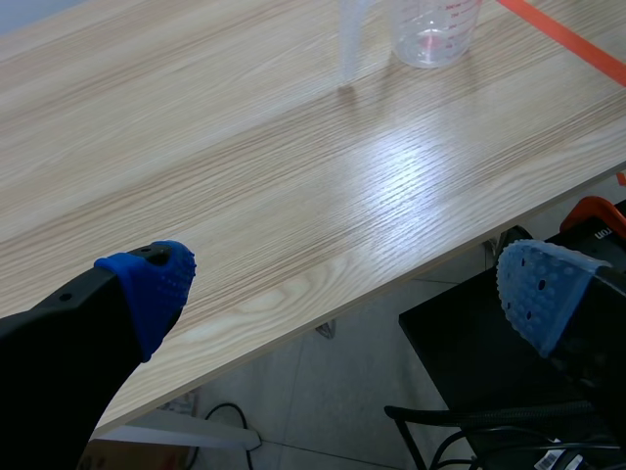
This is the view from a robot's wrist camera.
Prompt: Need the closer of the spot at (119, 245) and the spot at (12, 133) to the camera.
A) the spot at (119, 245)
B) the spot at (12, 133)
Response: A) the spot at (119, 245)

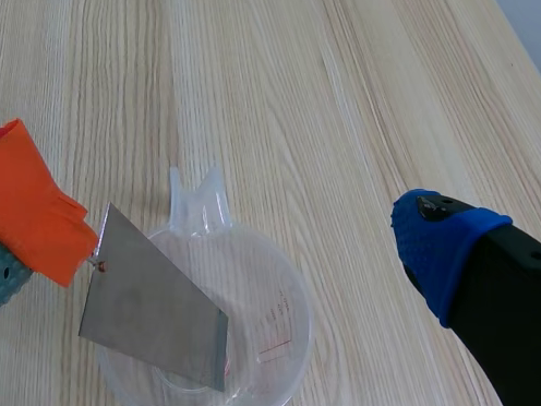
Prompt: Need the closer of the spot at (311, 274) and the spot at (74, 395) to the camera.
A) the spot at (311, 274)
B) the spot at (74, 395)
Response: B) the spot at (74, 395)

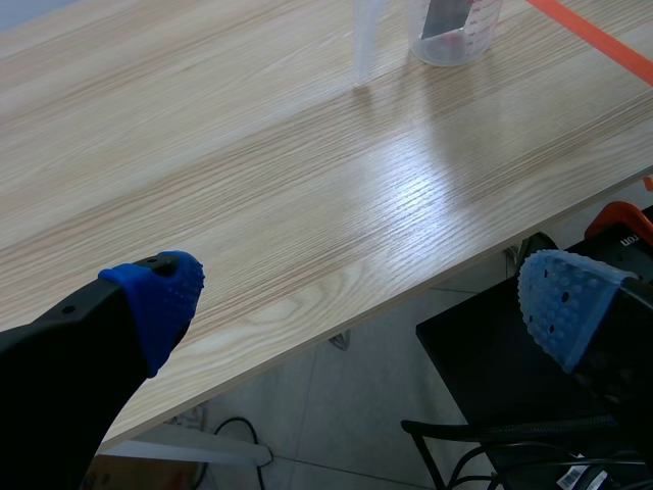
Prompt: Need the closer of the spot at (229, 335) and the table at (307, 184) to the camera.
A) the spot at (229, 335)
B) the table at (307, 184)
Response: A) the spot at (229, 335)

